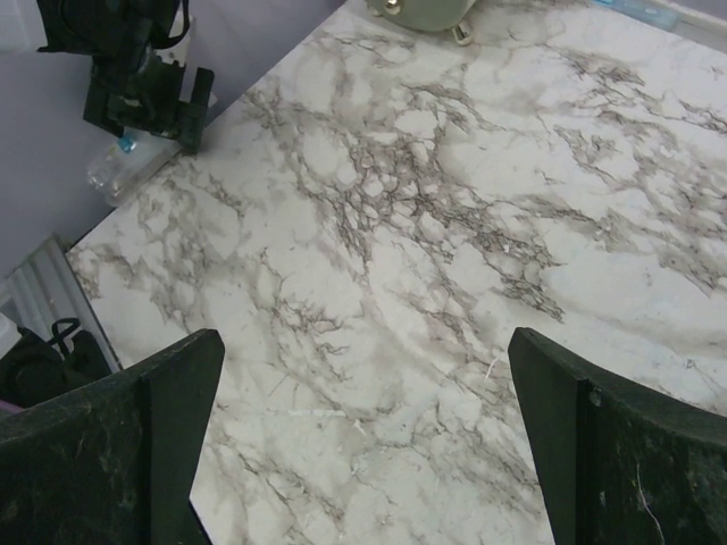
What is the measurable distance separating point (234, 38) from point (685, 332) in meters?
0.674

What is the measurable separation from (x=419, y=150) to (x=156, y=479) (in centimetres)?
51.1

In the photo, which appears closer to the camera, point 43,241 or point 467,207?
point 467,207

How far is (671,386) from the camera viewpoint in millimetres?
383

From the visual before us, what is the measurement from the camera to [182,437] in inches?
4.73

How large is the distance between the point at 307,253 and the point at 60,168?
15.28 inches

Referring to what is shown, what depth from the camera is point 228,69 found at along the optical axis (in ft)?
2.415

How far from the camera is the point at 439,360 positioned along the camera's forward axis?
0.460 m

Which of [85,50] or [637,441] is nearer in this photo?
[637,441]

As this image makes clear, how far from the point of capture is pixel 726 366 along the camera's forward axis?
0.375 m

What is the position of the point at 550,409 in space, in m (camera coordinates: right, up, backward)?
(0.044, -0.032, -0.113)

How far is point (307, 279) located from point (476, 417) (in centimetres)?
23.5

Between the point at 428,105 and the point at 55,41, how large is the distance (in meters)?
0.381

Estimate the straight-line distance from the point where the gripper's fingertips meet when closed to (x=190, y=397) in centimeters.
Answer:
5.1

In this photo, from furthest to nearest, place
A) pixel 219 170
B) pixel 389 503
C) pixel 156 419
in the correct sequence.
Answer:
pixel 219 170
pixel 389 503
pixel 156 419

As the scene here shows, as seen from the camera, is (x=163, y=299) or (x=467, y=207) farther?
(x=163, y=299)

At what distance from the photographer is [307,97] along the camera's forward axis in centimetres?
67.4

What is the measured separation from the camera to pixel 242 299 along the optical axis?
22.44 inches

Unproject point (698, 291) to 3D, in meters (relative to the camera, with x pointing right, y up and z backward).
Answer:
(0.285, -0.016, -0.404)

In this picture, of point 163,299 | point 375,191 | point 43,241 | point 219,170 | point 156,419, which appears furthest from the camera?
point 43,241

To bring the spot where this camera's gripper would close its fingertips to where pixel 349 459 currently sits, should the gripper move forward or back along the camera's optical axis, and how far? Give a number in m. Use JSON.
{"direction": "forward", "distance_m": 0.302}

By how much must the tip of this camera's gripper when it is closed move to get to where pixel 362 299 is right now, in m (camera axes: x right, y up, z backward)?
(0.000, -0.008, -0.366)

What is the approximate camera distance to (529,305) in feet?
1.477

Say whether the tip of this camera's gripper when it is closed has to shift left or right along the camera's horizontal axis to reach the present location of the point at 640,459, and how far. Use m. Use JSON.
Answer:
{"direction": "right", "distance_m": 0.043}

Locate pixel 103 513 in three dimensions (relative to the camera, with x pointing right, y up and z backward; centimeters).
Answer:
(-4.5, -4.2, -8.7)

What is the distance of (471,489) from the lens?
405 millimetres

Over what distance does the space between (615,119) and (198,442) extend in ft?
1.701
